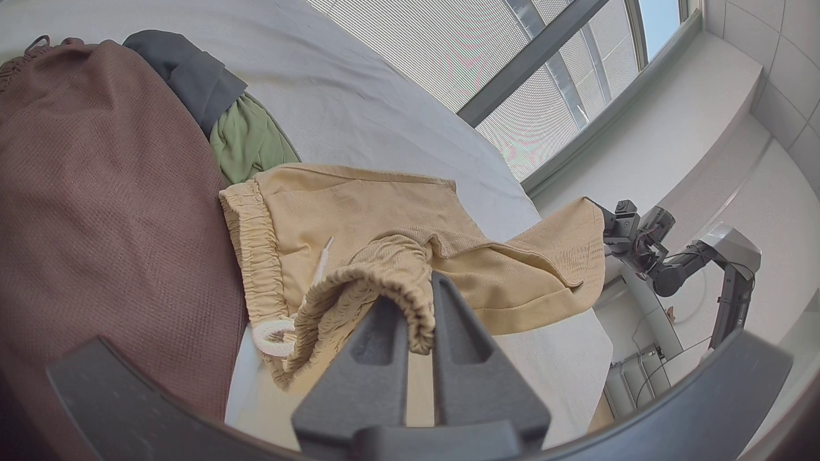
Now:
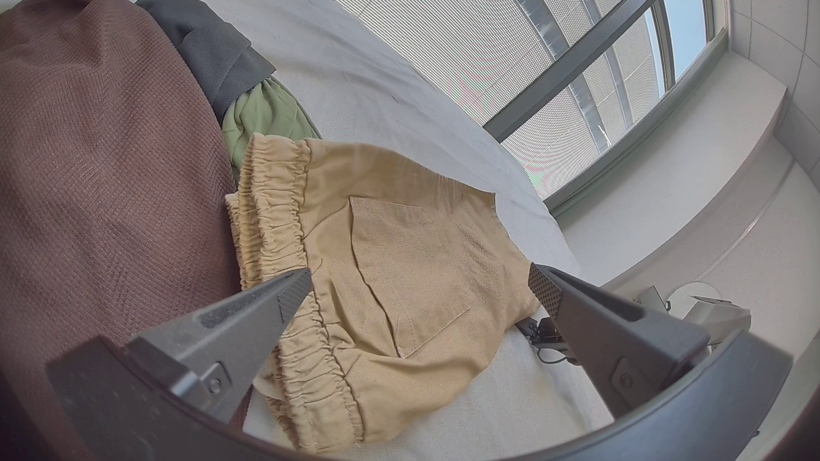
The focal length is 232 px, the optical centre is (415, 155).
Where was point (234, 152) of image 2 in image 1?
[221, 161]
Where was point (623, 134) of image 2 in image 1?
[599, 112]
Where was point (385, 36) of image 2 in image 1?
[356, 30]
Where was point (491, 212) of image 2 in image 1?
[453, 199]
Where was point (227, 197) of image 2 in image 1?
[220, 193]
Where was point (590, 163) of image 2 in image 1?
[565, 143]
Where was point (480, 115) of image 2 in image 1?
[459, 97]
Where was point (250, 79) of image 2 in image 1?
[227, 100]
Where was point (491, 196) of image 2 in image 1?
[452, 184]
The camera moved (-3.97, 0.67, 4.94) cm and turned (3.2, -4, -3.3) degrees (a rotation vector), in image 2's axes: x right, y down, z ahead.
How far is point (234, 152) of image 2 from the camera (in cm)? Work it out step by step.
Match in image 1: (221, 161)
Lens distortion: too large to triangulate
Estimated depth ≈ 13.0 cm
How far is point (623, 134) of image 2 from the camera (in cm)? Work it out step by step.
Match in image 1: (599, 112)
Lens distortion: too large to triangulate
Estimated depth ≈ 159.7 cm
